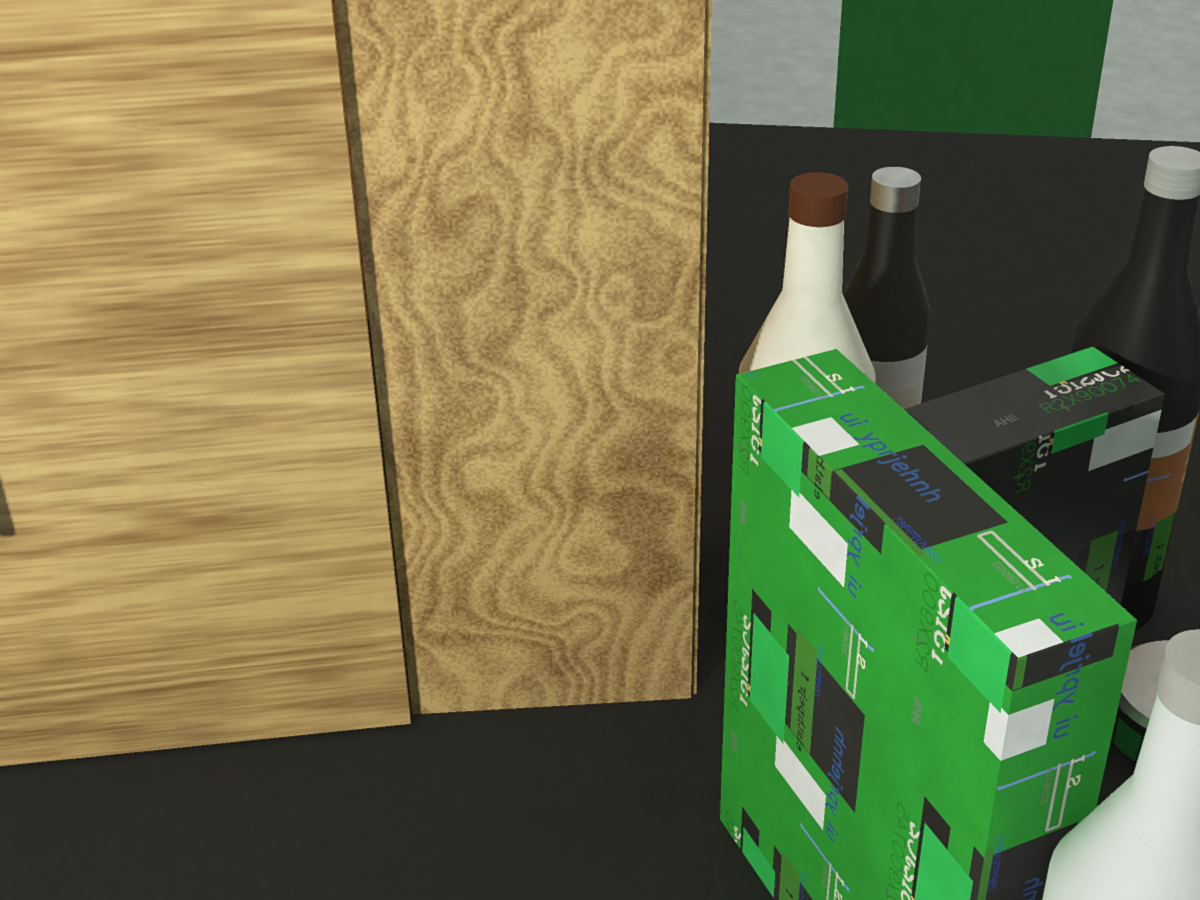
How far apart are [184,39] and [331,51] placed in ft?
0.207

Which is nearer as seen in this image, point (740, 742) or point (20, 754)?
point (740, 742)

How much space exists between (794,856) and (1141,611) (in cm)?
32.6

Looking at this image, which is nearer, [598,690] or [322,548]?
[322,548]

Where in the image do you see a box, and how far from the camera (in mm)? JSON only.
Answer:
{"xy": [899, 657], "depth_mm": 664}

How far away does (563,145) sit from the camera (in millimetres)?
778

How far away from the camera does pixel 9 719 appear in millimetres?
923

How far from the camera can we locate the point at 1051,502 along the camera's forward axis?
877 millimetres

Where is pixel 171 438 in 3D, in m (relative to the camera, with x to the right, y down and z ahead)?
(-0.215, -0.006, 0.835)

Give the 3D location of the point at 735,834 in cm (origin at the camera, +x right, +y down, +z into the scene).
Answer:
(7.2, 20.5, 88.6)

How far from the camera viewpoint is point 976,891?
653mm

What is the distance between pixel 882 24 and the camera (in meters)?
2.686

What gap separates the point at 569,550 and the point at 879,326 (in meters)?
0.277

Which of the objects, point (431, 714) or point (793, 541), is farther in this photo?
point (431, 714)

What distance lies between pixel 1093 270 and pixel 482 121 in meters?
0.793

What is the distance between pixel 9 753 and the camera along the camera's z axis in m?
0.937

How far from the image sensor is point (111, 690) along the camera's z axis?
921 millimetres

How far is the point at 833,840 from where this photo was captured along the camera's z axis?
76.9 cm
